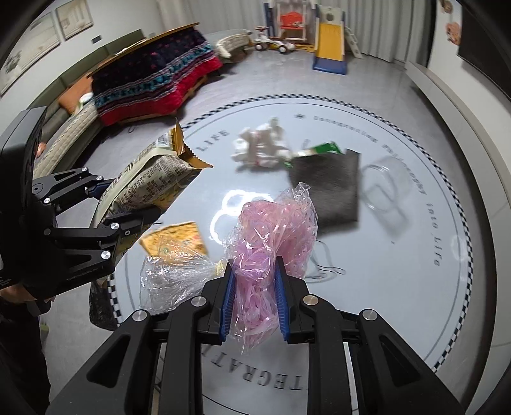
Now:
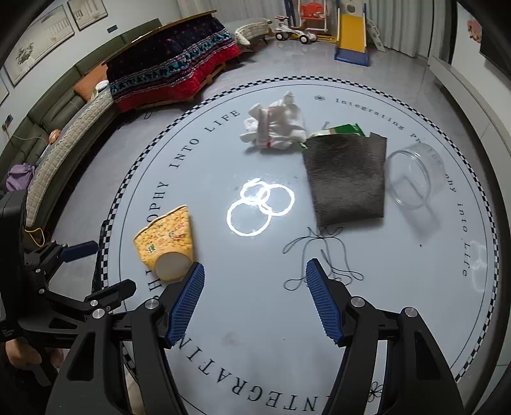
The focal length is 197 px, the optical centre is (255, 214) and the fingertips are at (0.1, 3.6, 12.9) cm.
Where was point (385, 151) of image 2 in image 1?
[358, 165]
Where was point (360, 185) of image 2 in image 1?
[337, 196]
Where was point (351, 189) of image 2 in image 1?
[329, 200]
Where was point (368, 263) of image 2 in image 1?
[347, 260]
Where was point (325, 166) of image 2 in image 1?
[307, 182]
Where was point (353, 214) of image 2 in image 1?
[332, 220]
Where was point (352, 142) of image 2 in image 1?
[329, 160]
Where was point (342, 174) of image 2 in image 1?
[321, 188]
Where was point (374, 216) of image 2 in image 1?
[350, 221]
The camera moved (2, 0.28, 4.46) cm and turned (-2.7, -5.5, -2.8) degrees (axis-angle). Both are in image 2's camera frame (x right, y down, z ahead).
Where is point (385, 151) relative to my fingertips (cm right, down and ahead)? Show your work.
Same point in image 1: (358, 165)
Lens distortion: too large to triangulate
Depth ~ 21.9 cm
Right of the camera ~ 18.2 cm
Down from the camera ~ -8.8 cm
Offset = (right, down, depth) - fingertips = (18.2, -8.8, 21.9) - (0.1, 3.6, 12.9) = (18.1, -12.4, 9.0) cm
Would the fingertips close on that exact spot? no
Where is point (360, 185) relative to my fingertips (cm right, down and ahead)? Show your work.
Same point in image 1: (337, 196)
Lens distortion: too large to triangulate
Depth ~ 21.5 cm
Right of the camera ~ 13.0 cm
Down from the camera ~ -3.5 cm
Offset = (right, down, depth) - fingertips = (13.0, -3.5, 21.5) - (0.1, 3.6, 12.9) = (12.9, -7.1, 8.6) cm
Would the fingertips close on that exact spot? no
